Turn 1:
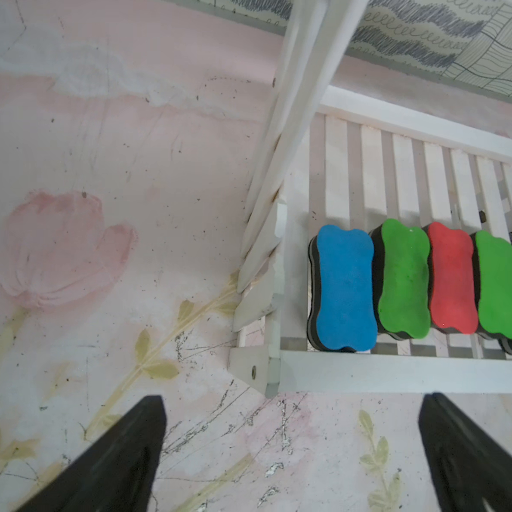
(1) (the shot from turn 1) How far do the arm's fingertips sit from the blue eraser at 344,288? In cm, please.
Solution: 8.7
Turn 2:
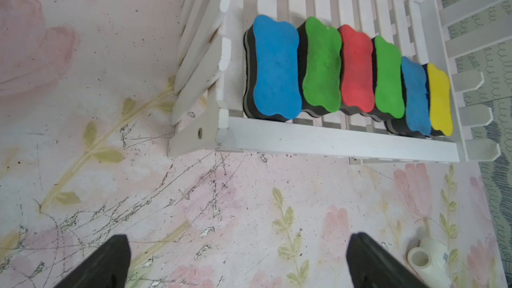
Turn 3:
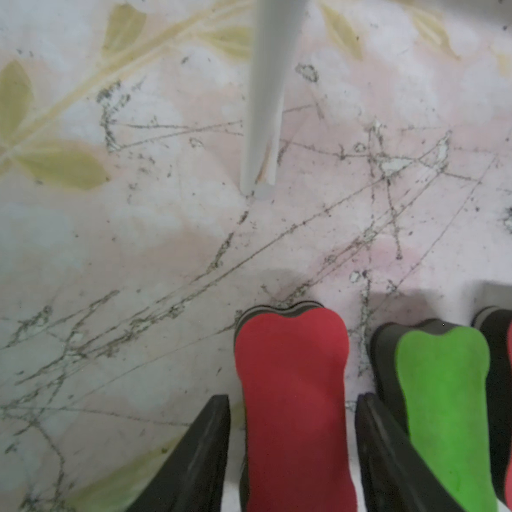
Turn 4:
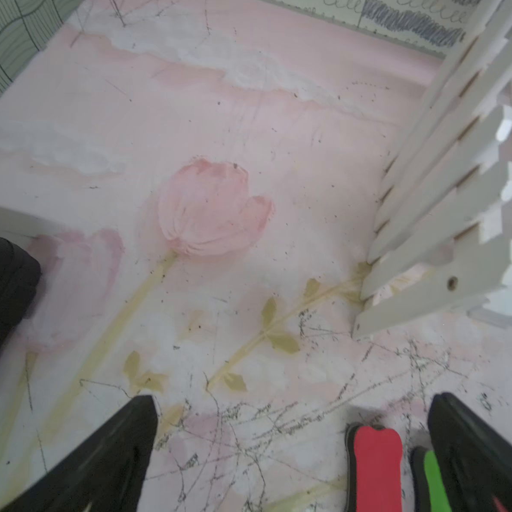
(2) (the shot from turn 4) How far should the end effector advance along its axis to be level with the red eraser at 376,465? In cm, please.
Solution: 5.7
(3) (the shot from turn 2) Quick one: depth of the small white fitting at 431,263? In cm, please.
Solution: 35.4
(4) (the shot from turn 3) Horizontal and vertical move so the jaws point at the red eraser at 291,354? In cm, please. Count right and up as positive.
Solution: -0.1, +1.8
